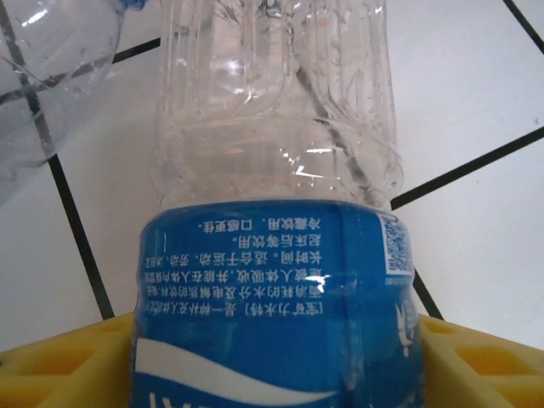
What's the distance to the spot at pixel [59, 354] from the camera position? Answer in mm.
71 mm
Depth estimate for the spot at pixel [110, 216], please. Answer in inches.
4.7 in
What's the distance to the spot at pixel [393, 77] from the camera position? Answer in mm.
135 mm
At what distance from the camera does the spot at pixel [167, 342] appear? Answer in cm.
6.3 cm
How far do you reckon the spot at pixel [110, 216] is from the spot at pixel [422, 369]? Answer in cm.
10.6 cm
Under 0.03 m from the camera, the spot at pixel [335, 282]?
No
